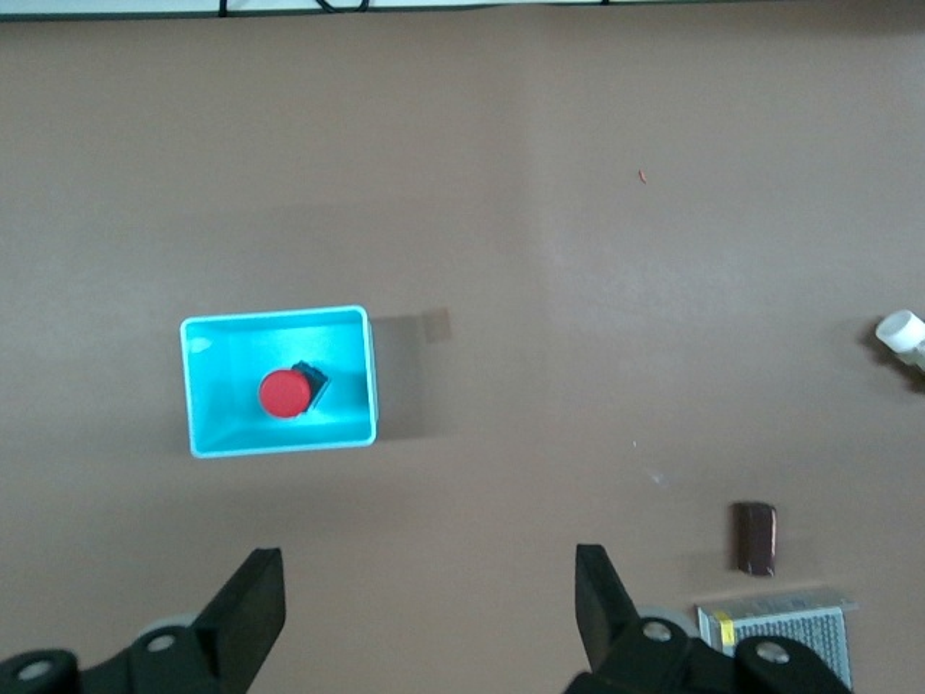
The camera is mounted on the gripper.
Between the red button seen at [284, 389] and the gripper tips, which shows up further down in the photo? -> the gripper tips
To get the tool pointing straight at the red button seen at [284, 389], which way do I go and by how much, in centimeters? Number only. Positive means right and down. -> (-12.9, -1.2)
